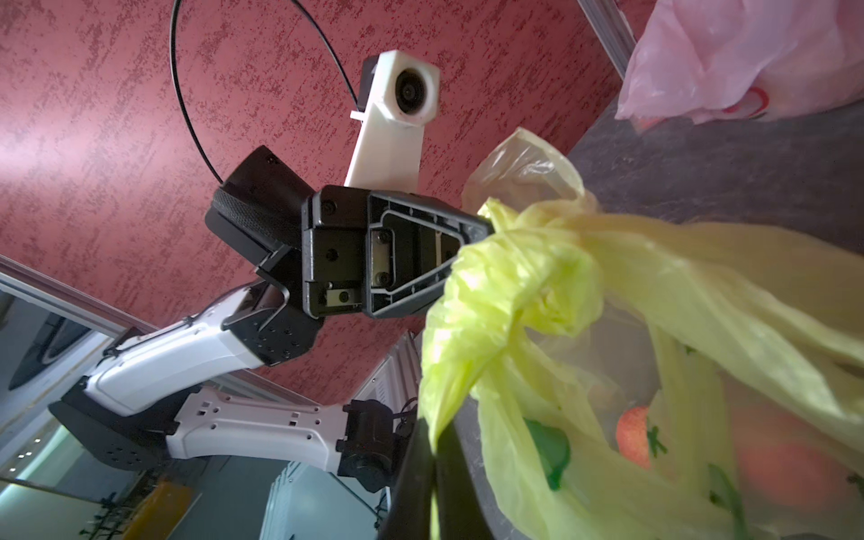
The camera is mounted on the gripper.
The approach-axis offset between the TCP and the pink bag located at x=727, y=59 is 11 inches.
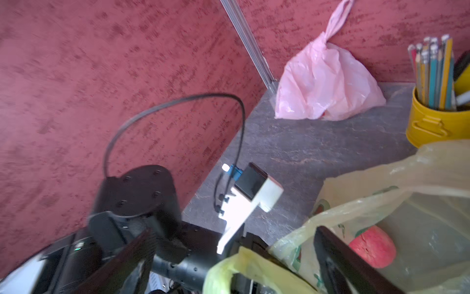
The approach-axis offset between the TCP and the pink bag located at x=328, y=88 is 13 inches.
